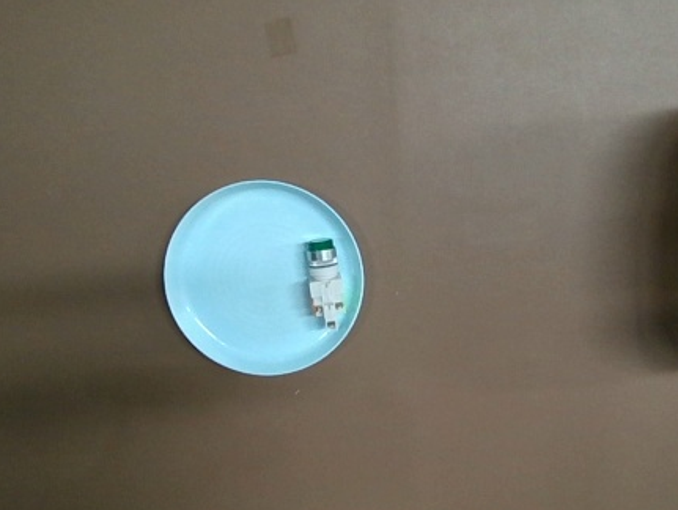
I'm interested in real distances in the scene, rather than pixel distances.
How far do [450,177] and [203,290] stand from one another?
0.254 meters

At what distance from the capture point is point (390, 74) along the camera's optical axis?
1.816 feet

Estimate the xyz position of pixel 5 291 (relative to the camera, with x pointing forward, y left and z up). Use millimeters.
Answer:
(584, 318, -36)

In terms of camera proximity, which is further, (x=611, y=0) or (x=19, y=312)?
(x=19, y=312)

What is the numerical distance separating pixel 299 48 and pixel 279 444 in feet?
1.246

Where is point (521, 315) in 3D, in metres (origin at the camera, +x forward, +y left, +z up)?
(0.590, -0.179, -0.060)

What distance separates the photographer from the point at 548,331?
593mm

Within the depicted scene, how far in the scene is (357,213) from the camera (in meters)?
0.574

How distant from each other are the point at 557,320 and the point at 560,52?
24.7 cm

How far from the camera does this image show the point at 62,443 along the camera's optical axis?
60.9 cm

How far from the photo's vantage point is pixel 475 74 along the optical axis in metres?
0.554

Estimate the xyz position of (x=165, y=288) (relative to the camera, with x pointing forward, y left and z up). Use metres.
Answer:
(0.569, 0.161, -0.032)

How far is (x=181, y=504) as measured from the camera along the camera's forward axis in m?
0.622

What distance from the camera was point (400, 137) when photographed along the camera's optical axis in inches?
22.15

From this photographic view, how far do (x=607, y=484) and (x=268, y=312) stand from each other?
40.2 centimetres

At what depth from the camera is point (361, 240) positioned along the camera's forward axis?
0.578 meters

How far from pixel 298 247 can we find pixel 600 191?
0.288 meters

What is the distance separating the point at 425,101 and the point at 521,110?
0.088 m

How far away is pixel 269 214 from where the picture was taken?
0.571 meters

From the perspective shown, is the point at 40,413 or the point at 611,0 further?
the point at 40,413

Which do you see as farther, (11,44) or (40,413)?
(40,413)
